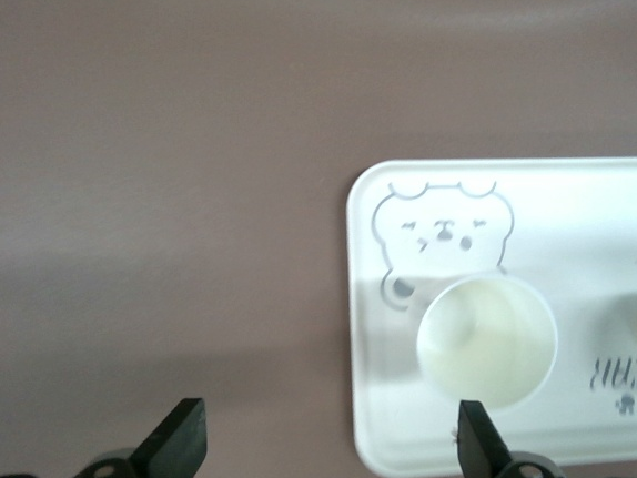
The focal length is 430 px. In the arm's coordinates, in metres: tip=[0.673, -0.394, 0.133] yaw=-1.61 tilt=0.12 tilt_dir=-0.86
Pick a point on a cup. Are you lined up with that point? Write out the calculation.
Cup: at (486, 334)
Going straight down, the gripper lands at: (326, 348)
Offset right in the picture ≈ 0.116 m
Offset up in the picture ≈ 0.008 m
Picture right, in the arm's axes = (cos(yaw), sin(yaw)) = (cos(-1.61), sin(-1.61)) = (-0.039, -0.999)
Picture up, in the arm's axes = (-sin(yaw), cos(yaw)) = (0.999, -0.039)
Move = offset right * picture right + offset up * picture up = 0.116 * (-0.039, -0.999) + 0.008 * (0.999, -0.039) = (0.003, -0.116) m
Target = tip + move = (0.673, -0.394) + (0.003, -0.116) = (0.676, -0.510) m
Distance to move = sqrt(0.003^2 + (-0.116)^2) = 0.116 m
Lined up (within 0.02 m)? 0.116 >= 0.02, so no
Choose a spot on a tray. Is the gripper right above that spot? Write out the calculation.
Tray: at (607, 234)
Going straight down, the gripper lands at: (326, 348)
Offset right in the picture ≈ 0.209 m
Offset up in the picture ≈ 0.078 m
Picture right, in the arm's axes = (cos(yaw), sin(yaw)) = (cos(-1.61), sin(-1.61)) = (-0.039, -0.999)
Picture up, in the arm's axes = (-sin(yaw), cos(yaw)) = (0.999, -0.039)
Move = offset right * picture right + offset up * picture up = 0.209 * (-0.039, -0.999) + 0.078 * (0.999, -0.039) = (0.070, -0.212) m
Target = tip + move = (0.673, -0.394) + (0.070, -0.212) = (0.743, -0.606) m
Distance to move = sqrt(0.070^2 + (-0.212)^2) = 0.223 m
Lined up (within 0.02 m)? 0.223 >= 0.02, so no
